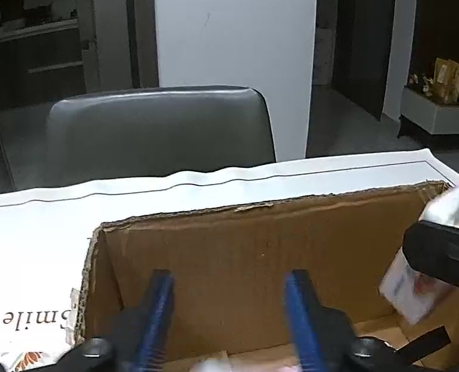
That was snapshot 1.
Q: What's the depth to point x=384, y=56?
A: 255.2 centimeters
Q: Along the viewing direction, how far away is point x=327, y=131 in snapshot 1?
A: 255.4 centimeters
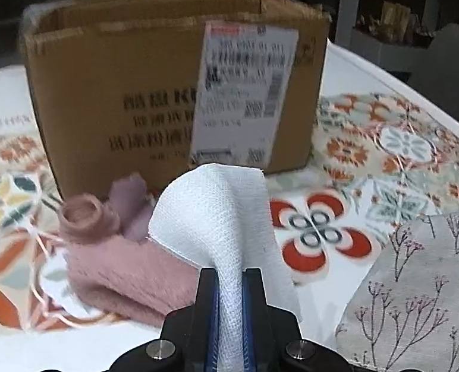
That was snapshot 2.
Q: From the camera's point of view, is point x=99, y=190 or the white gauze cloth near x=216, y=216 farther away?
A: point x=99, y=190
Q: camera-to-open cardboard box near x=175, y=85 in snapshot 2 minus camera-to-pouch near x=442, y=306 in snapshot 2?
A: 12.7 centimeters
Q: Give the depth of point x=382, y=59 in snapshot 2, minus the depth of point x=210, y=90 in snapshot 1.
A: 161.1 centimeters
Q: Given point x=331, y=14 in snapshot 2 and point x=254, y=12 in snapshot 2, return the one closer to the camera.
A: point x=254, y=12 in snapshot 2
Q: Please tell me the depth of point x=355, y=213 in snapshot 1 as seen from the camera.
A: 21.9 centimeters
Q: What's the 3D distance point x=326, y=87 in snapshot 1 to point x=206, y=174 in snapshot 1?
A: 325.9 centimeters
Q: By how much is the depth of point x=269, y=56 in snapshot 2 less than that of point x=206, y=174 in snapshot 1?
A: 27.4 centimeters
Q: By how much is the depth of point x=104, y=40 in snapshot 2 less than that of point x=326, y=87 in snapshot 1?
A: 326.1 centimeters
